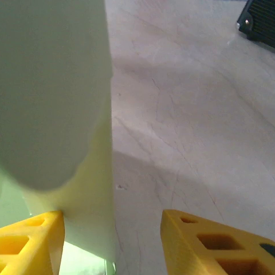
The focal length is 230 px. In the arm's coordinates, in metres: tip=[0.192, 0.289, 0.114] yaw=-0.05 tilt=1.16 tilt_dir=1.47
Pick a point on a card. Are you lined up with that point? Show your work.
Card: pixel (83, 189)
Spot straight below the gripper: (96, 270)
Gap right in the picture ~ -0.014 m
Gap up in the picture ~ 0.014 m
Picture right, in the arm's axes = (cos(yaw), sin(yaw)) = (cos(-0.05), sin(-0.05)) = (0.999, -0.050)
Picture up, in the arm's axes = (-sin(yaw), cos(yaw)) = (0.050, 0.999)
Move = gap right * picture right + gap up * picture up = -0.014 * (0.999, -0.050) + 0.014 * (0.050, 0.999) = (-0.013, 0.015) m
New position = tip + move = (0.192, 0.289) + (-0.013, 0.015) = (0.179, 0.304) m
Length of the move = sqrt((-0.013)**2 + 0.015**2) = 0.01985 m
Lined up (within 0.02 m)? 0.01985 < 0.02, so yes
